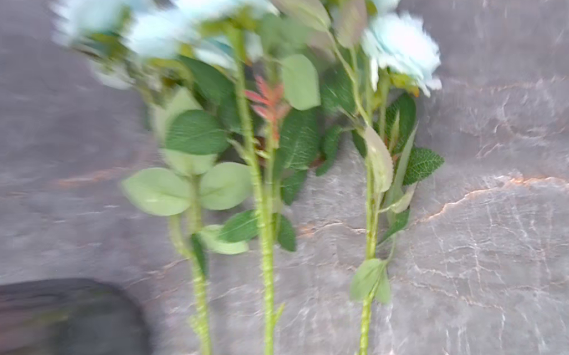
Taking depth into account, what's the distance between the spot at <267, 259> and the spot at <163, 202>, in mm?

83

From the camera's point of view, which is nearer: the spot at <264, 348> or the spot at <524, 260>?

spot at <524, 260>

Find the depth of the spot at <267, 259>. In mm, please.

255

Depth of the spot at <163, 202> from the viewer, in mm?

286

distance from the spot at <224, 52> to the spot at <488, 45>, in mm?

200

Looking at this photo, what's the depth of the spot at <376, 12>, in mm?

250

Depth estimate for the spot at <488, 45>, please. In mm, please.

275

